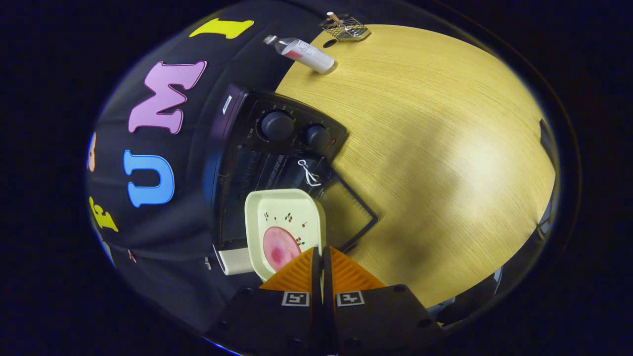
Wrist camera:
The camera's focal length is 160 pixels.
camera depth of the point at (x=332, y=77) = 29.5 centimetres
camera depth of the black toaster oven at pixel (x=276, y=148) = 19.3 centimetres
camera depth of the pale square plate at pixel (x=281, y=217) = 20.0 centimetres
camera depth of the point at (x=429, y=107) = 17.0 centimetres
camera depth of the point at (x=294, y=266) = 10.9 centimetres
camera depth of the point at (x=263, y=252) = 22.5 centimetres
